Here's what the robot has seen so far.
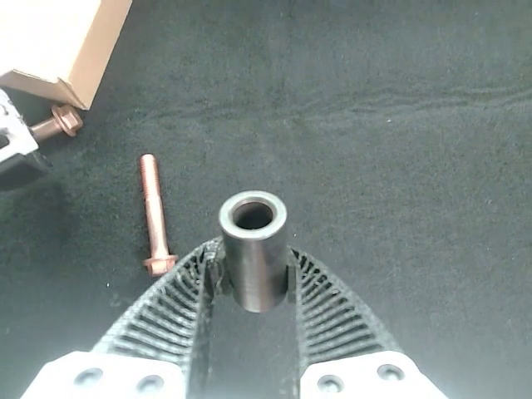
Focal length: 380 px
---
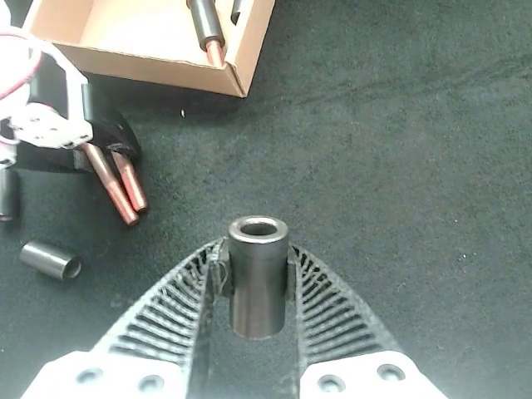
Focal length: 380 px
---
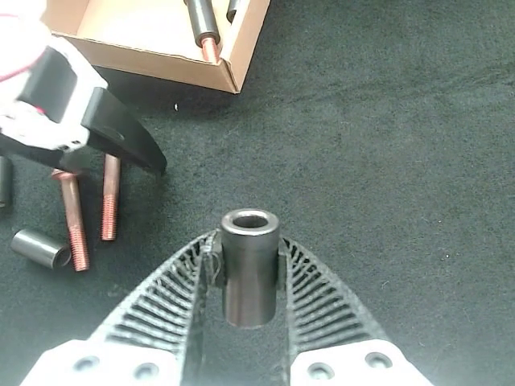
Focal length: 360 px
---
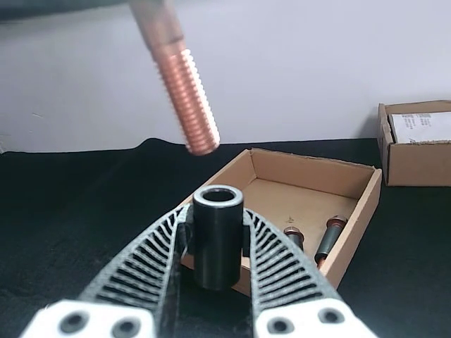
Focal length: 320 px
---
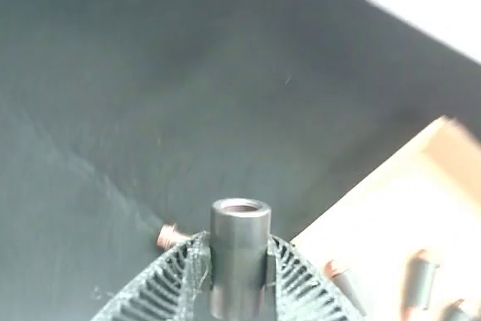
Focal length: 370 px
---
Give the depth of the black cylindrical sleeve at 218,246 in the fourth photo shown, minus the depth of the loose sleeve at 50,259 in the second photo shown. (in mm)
-123 mm

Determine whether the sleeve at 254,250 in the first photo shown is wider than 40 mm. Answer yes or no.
no

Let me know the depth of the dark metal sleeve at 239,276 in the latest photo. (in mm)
approx. 122 mm

